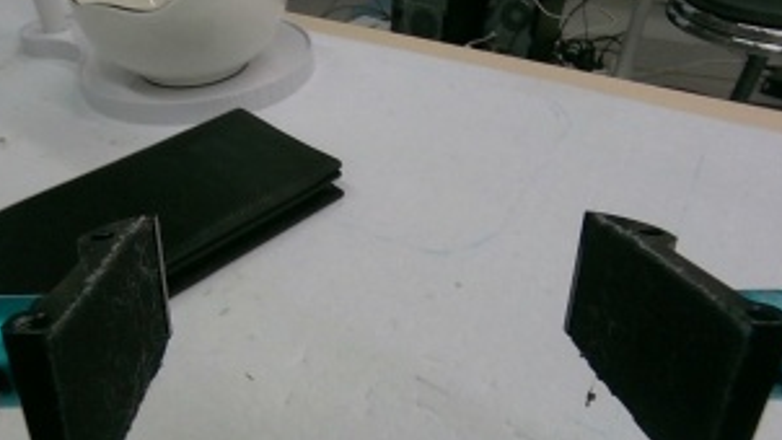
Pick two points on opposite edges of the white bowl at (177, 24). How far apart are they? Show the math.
Actual span: about 11.6 cm
Opposite edges: (81, 27), (275, 27)
Span in pixels = 275 - 81 = 194 px
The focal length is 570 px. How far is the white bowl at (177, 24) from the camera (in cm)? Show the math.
Distance from the camera = focal length * actual span / span in pixels = 570 * 11.6 / 194 = 34.1 cm
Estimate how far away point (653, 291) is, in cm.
8.8
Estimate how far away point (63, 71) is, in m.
0.425
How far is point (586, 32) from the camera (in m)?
2.055
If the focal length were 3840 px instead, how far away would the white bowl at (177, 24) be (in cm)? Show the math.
Distance from the camera = focal length * actual span / span in pixels = 3840 * 11.6 / 194 = 229.6 cm
